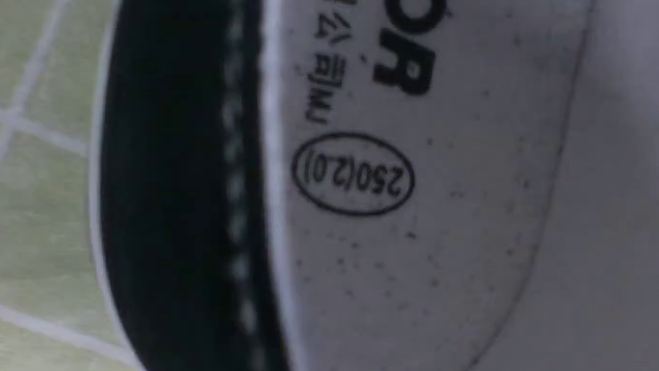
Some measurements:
How far is it from the spot at pixel (25, 217) over to the spot at pixel (17, 27)? Give it in cm. Digits only. 4.2
Can you tell how far the spot at pixel (25, 217) is from the camera? Give it in cm. Digits only. 19.0
Depth of the spot at pixel (44, 201) from the viewer? Give it in cm. Digits only. 19.2
Say the depth of the spot at pixel (78, 2). Give it in cm. Digits only. 19.3
Depth estimate for the spot at pixel (78, 46), please. Give it in cm. Digits only. 19.3
Estimate depth: the spot at pixel (17, 27). Give it in cm. Digits only. 18.9
Could you tell me how far apart the spot at pixel (15, 14) and the spot at pixel (44, 201) really are? Give it in cm. Digits only. 4.2
